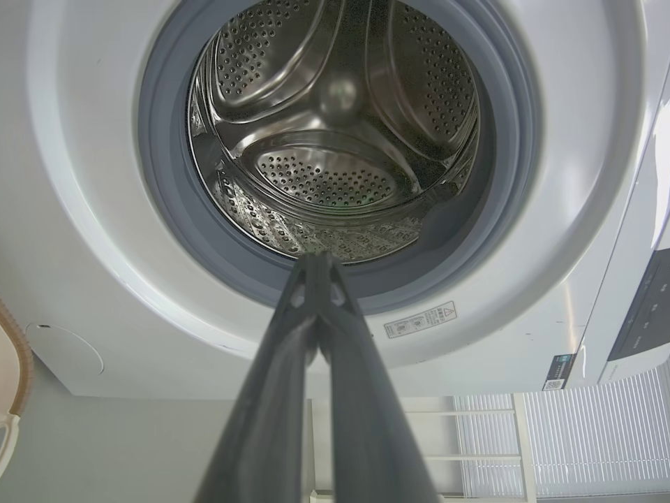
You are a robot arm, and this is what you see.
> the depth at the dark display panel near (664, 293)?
About 35 cm from the camera.
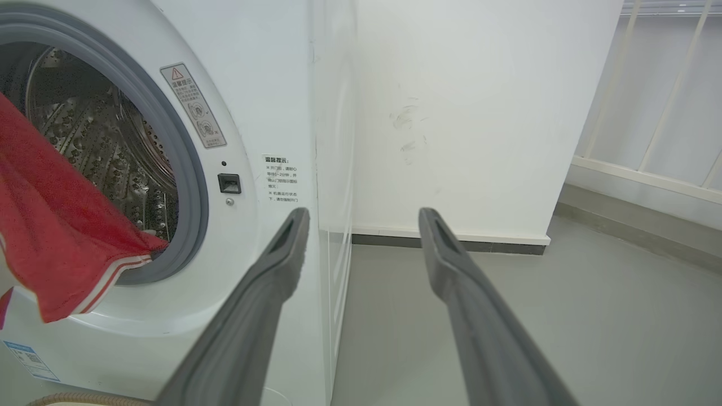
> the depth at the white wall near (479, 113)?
About 80 cm from the camera.
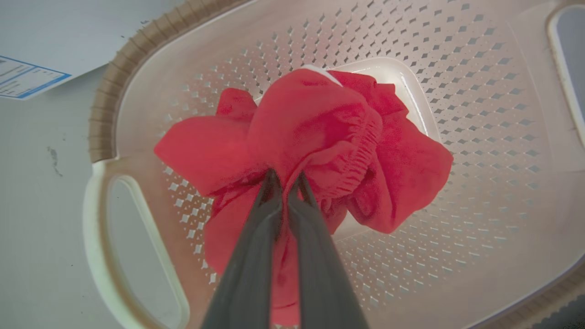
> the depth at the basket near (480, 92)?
About 22 cm from the camera.
